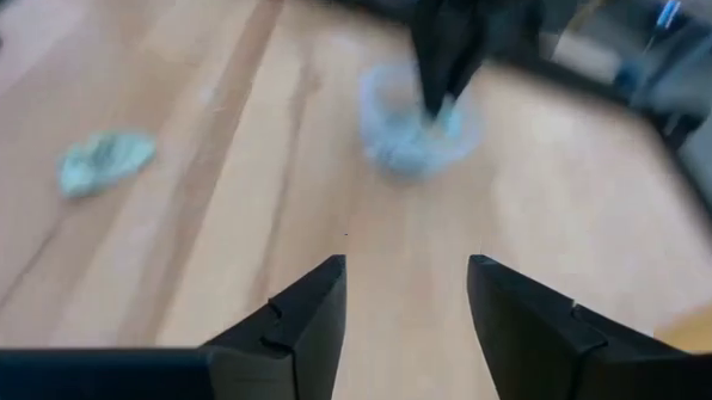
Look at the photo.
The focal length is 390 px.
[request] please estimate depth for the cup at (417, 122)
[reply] Roughly 12.5in
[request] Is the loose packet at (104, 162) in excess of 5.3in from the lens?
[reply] Yep
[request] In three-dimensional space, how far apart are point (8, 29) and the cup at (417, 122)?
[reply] Roughly 11.9in
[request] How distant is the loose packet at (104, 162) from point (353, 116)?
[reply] Roughly 7.7in
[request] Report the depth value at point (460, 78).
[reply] Roughly 11.7in
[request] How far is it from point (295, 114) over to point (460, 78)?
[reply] Roughly 5.4in
